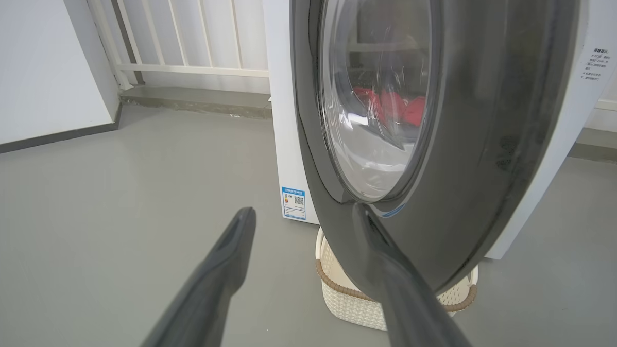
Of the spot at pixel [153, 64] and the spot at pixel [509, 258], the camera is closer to the spot at pixel [509, 258].
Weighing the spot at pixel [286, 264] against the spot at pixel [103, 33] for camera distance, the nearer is the spot at pixel [286, 264].
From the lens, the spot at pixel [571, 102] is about thirty-seven centimetres away.
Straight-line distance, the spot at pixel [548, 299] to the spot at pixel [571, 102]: forty-two centimetres.
